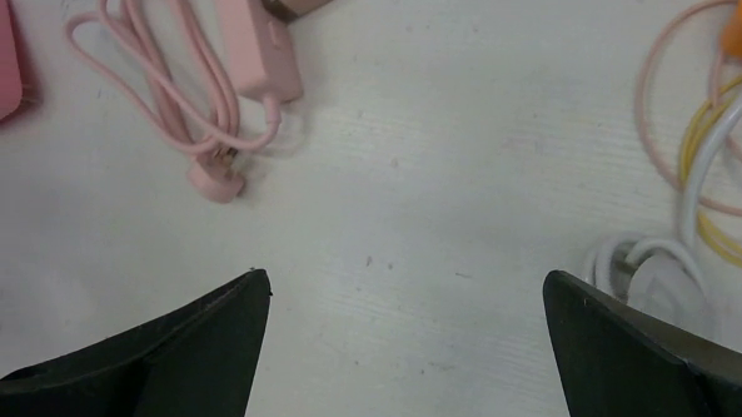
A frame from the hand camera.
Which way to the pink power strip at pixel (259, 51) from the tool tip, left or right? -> Left
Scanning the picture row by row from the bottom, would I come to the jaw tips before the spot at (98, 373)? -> No
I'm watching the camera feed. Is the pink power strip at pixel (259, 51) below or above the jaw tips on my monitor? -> Above
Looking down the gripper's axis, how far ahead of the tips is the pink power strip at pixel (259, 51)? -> Approx. 188mm
